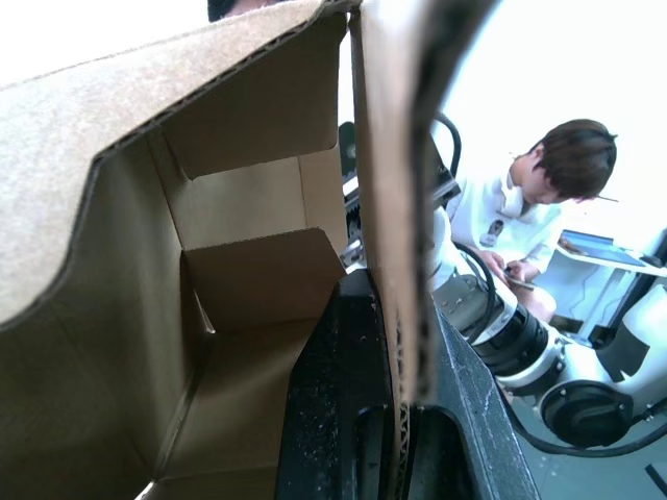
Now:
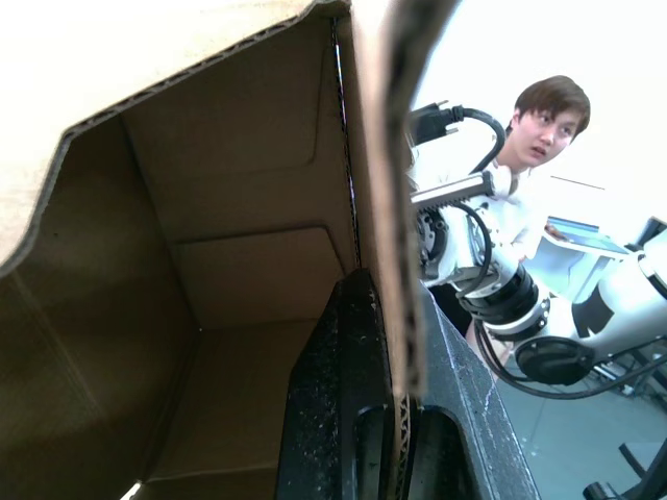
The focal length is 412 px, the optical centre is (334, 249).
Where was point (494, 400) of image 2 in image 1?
on the gripper
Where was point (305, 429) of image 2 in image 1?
on the gripper
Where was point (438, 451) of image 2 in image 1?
on the gripper
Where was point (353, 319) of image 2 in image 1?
on the gripper
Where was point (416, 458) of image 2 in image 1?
on the gripper
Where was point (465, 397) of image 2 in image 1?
on the gripper
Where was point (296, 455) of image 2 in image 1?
on the gripper
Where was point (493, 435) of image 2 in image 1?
on the gripper
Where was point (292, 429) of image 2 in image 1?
on the gripper
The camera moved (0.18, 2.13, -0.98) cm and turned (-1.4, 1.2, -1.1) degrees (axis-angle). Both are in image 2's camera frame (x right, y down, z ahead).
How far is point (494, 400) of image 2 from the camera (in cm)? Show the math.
Match in image 1: it moves with the camera, so can't triangulate
Depth by eye ≈ 6.5 cm
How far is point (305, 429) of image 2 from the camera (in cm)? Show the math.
Match in image 1: it moves with the camera, so can't triangulate
Depth by eye ≈ 6.0 cm
